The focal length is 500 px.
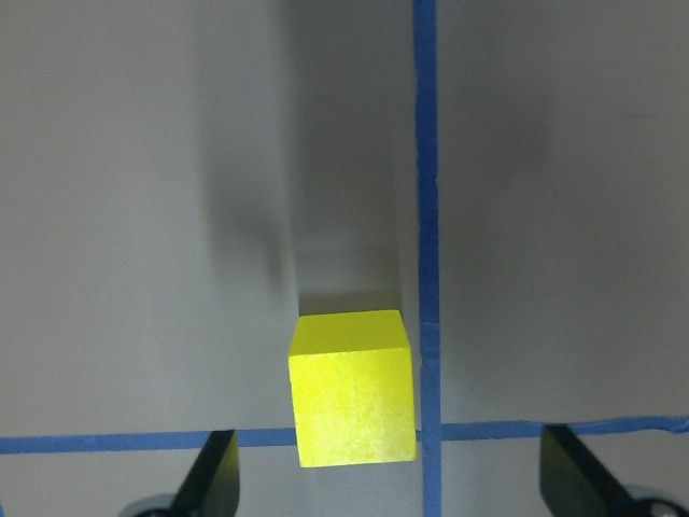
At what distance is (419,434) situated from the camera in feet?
0.851

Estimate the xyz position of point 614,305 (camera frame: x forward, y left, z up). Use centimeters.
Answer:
(24.3, -13.0, -2.2)

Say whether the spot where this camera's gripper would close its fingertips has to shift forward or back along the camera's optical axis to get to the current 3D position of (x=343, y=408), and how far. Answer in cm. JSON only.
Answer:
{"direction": "forward", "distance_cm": 4.3}

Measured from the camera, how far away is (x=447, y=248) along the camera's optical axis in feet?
0.777

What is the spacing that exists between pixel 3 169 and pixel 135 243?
6.8cm

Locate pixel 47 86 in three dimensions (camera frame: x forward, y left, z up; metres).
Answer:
(0.222, 0.134, 0.078)

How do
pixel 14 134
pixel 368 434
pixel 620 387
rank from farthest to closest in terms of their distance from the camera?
pixel 620 387, pixel 14 134, pixel 368 434

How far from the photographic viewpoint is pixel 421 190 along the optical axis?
0.758 ft

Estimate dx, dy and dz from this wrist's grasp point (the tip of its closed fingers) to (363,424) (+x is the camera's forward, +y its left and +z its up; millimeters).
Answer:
(45, 6, -10)

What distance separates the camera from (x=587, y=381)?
252 mm

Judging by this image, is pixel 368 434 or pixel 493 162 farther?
pixel 493 162

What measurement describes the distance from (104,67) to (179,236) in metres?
0.081

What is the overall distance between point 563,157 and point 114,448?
26.7 cm

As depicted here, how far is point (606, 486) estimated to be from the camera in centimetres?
11.2

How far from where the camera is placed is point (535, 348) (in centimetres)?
24.8

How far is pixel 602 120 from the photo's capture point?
22.3cm

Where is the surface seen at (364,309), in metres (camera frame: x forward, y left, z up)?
(0.245, -0.008, -0.024)

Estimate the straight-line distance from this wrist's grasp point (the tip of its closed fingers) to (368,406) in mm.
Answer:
43

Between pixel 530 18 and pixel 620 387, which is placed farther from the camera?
pixel 620 387

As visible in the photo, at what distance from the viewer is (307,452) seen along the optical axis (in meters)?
0.207

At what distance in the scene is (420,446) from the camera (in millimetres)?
261

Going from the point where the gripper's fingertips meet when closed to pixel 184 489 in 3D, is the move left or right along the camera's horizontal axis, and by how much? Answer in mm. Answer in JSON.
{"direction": "left", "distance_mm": 50}

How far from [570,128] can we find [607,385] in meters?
0.129

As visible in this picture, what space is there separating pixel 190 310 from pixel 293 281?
0.175 feet

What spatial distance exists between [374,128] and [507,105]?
0.060 metres

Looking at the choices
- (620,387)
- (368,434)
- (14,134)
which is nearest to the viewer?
(368,434)
